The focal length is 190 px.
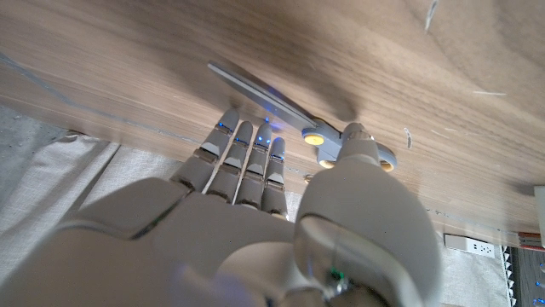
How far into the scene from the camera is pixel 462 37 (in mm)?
77

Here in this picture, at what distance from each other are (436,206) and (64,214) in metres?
0.79

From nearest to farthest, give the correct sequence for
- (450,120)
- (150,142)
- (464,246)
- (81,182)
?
(450,120) < (150,142) < (81,182) < (464,246)

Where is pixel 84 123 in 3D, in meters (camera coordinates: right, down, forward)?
(-0.372, -0.066, 0.368)

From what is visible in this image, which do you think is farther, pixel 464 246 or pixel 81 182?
pixel 464 246

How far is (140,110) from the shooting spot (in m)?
0.23

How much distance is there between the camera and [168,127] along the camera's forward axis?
276 mm

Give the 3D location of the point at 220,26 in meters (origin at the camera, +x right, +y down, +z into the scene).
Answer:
(-0.029, -0.063, 0.097)

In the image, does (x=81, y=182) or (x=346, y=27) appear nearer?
(x=346, y=27)

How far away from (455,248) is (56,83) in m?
1.12

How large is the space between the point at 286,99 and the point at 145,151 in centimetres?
52.0

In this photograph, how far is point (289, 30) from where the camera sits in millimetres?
91

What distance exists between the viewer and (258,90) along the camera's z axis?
0.13 metres

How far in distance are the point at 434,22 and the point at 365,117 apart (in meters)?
0.07

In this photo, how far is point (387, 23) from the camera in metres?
0.08

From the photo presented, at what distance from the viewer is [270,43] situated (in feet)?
0.33

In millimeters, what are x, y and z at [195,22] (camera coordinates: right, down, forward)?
(-42, -66, 98)

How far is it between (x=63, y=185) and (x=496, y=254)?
1.47 meters

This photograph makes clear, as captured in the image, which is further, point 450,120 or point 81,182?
point 81,182

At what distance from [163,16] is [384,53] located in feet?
0.37

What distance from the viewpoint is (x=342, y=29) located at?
0.08m

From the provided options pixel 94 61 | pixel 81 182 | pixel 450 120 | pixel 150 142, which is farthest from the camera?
pixel 81 182

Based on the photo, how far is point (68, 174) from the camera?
1.471ft
